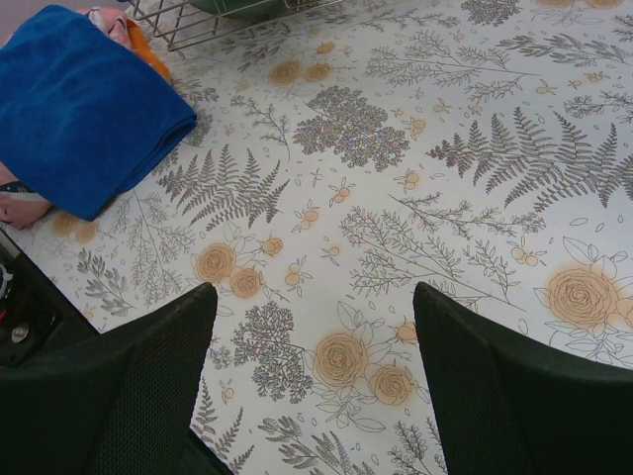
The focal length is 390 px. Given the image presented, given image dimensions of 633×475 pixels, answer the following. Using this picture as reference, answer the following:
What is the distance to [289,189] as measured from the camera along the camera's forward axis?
1.213ft

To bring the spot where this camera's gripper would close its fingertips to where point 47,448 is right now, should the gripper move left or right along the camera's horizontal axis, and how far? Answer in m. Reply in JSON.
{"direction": "left", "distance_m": 0.041}

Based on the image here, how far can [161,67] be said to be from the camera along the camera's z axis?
504 mm

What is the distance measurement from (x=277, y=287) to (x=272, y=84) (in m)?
0.246

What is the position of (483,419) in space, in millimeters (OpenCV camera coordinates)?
(37, 40, 87)

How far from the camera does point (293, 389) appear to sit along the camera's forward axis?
287mm

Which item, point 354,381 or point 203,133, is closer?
point 354,381

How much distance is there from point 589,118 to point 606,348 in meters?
0.188

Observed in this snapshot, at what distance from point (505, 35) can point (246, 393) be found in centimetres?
40.7

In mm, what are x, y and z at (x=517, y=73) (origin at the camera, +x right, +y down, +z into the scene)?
(185, -155, 354)

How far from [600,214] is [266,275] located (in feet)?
0.856

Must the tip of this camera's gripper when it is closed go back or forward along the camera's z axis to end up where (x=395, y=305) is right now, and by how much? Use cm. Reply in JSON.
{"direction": "forward", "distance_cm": 14.4}

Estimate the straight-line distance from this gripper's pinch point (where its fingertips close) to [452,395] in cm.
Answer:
6.2

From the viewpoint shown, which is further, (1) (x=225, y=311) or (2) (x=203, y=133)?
(2) (x=203, y=133)

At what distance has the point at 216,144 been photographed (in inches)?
16.72

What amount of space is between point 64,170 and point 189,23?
0.954ft

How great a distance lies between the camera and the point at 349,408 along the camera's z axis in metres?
0.271

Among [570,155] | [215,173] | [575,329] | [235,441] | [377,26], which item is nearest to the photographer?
[575,329]

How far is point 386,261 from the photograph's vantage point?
31.1 centimetres

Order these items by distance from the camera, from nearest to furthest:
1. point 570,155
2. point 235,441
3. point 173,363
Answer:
point 173,363
point 235,441
point 570,155

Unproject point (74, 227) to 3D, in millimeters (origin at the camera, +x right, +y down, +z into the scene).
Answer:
(-272, -17, 433)

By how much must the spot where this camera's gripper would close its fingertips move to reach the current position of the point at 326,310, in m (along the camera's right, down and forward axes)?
(0.009, 0.035, 0.158)

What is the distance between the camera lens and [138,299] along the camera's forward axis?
1.193 feet

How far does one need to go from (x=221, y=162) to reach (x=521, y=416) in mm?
386

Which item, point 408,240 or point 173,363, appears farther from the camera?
point 408,240

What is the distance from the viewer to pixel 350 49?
43.1cm

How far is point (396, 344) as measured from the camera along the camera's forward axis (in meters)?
0.281
